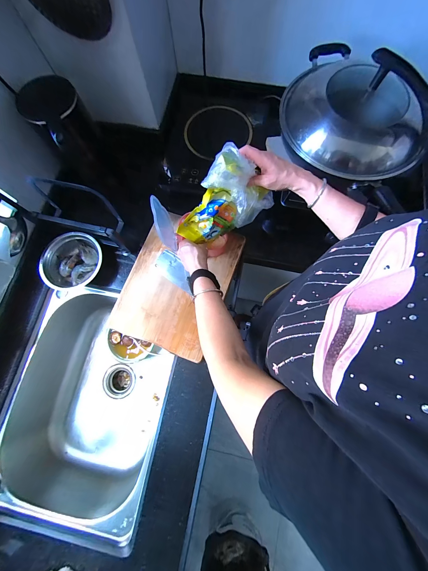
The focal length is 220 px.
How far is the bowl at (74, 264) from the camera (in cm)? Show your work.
Endpoints: (39, 261), (102, 261)
Physical size ≈ 17.4 cm
Size in the image = 102 - 39 = 63 px
Distance from the camera = focal length · physical size / size in the image = 220 · 17.4 / 63 = 60.8 cm
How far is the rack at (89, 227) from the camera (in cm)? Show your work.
Endpoints: (30, 179), (135, 257)
Physical size ≈ 34.2 cm
Size in the image = √((135 - 30)² + (257 - 179)²) = 131 px
Distance from the camera = focal length · physical size / size in the image = 220 · 34.2 / 131 = 57.4 cm
